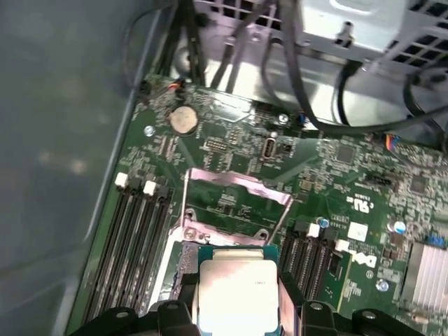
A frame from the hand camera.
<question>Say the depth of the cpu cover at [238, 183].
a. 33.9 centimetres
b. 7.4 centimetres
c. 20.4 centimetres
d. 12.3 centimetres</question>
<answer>c.</answer>
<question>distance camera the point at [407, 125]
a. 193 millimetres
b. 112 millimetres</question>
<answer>a.</answer>
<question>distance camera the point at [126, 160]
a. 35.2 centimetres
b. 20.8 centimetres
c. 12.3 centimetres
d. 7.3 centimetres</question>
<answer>b.</answer>
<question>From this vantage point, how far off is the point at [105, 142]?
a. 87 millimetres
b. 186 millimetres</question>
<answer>b.</answer>
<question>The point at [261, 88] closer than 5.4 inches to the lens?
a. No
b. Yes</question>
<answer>a.</answer>
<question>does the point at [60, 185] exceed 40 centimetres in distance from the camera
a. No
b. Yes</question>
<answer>a.</answer>
